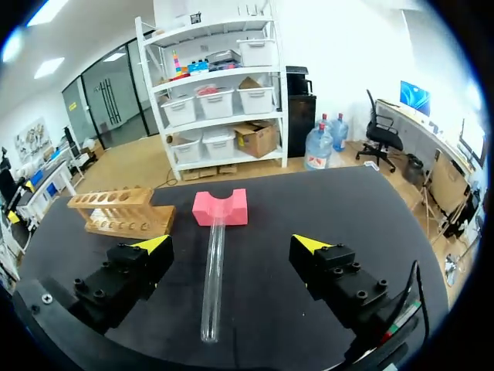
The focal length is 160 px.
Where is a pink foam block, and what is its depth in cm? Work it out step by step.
Location: (230, 209)
Endpoints: (192, 210), (246, 206)
Size in the image = sqrt((246 - 192)^2 + (210 - 206)^2) = 54 px
Real size: about 7.9 cm
Distance from the camera = focal length * real size / size in the image = 160 * 7.9 / 54 = 23.4 cm
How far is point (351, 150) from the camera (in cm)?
176.1
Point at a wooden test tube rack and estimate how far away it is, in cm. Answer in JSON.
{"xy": [122, 212], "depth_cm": 27.1}
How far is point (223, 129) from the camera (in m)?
1.581
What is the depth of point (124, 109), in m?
2.751
